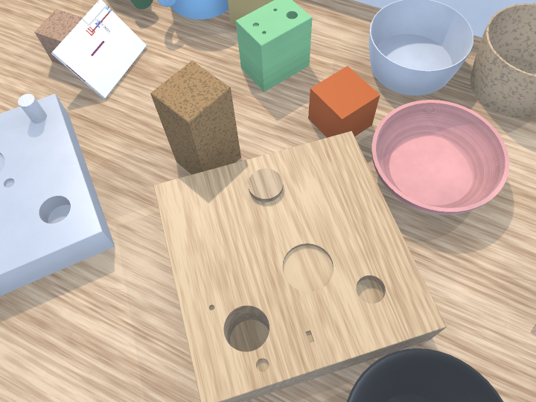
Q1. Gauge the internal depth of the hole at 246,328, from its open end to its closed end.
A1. 49 millimeters.

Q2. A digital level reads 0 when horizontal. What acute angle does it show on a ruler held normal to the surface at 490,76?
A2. 5°.

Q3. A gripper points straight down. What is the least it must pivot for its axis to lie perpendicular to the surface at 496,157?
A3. 68°.

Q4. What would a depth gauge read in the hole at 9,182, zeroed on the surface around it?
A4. 4 millimeters.

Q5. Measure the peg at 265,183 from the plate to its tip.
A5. 6 millimeters.

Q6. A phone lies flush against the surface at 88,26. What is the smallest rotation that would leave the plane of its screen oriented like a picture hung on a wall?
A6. 41°.

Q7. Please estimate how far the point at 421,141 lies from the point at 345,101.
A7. 102 millimeters.

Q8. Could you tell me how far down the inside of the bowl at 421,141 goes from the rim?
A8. 33 millimeters.

